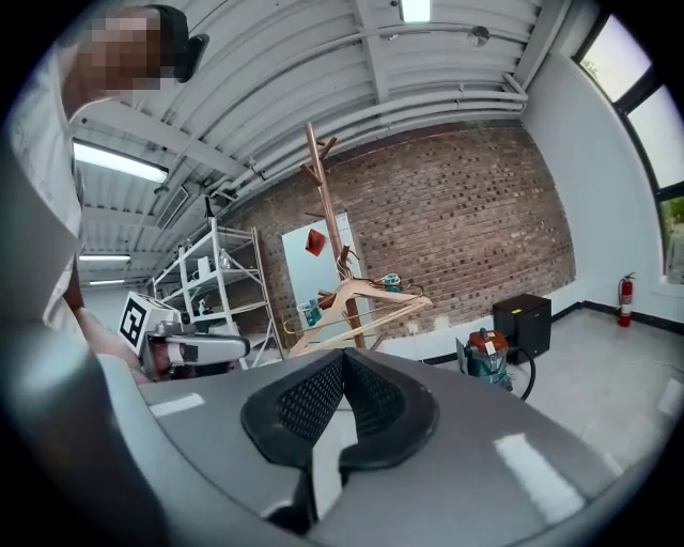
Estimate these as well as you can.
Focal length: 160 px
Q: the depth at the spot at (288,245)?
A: 115 centimetres.
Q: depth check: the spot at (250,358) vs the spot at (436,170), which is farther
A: The spot at (250,358).
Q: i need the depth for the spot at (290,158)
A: 154 centimetres.
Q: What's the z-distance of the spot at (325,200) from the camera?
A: 50 centimetres.
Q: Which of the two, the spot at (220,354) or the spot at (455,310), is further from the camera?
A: The spot at (455,310).
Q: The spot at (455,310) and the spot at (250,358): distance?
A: 256 centimetres.
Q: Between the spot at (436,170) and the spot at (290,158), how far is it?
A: 158 centimetres.
